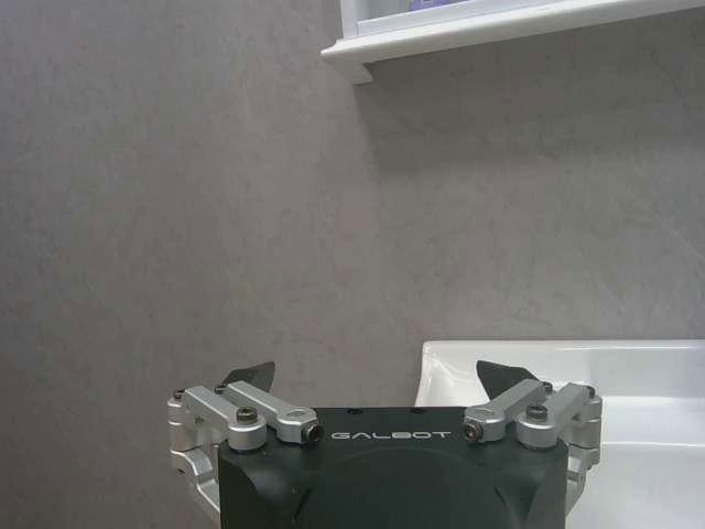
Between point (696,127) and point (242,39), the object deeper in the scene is point (242,39).
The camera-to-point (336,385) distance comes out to 67.1 cm.
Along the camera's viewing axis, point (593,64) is 49.8 cm out.
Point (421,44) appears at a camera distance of 43.6 cm.
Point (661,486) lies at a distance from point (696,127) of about 40.1 cm.
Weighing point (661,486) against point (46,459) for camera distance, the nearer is point (661,486).
